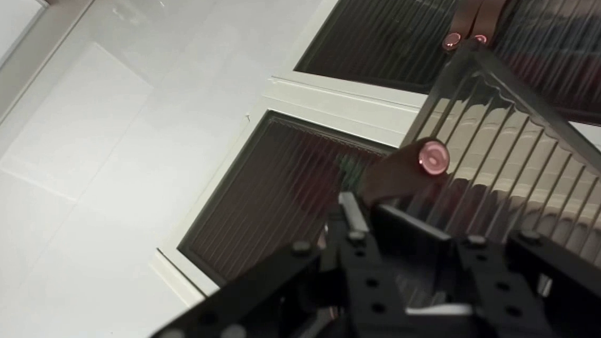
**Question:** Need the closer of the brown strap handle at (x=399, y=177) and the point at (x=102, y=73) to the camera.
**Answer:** the brown strap handle at (x=399, y=177)

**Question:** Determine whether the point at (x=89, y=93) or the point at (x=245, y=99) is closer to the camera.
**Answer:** the point at (x=245, y=99)

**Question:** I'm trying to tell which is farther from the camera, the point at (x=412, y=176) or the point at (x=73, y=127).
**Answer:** the point at (x=73, y=127)

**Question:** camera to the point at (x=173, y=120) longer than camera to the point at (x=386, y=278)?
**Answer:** yes

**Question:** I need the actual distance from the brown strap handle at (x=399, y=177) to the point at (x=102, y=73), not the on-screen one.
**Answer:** approximately 174.4 cm

